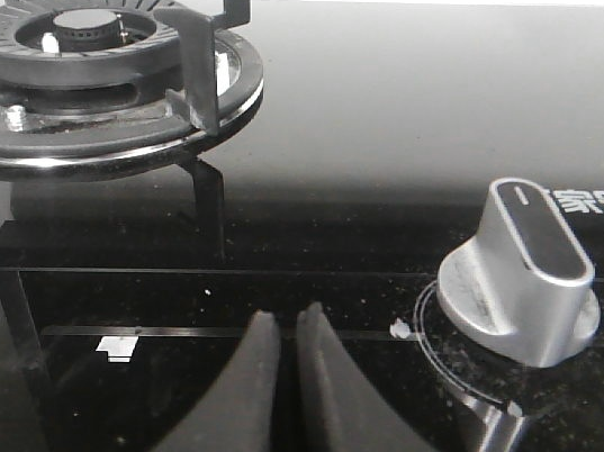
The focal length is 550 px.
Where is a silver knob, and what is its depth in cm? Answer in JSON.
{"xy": [520, 274], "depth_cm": 14.1}
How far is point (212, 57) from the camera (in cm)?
22.0
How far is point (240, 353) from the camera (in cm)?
9.3
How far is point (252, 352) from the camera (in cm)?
9.2
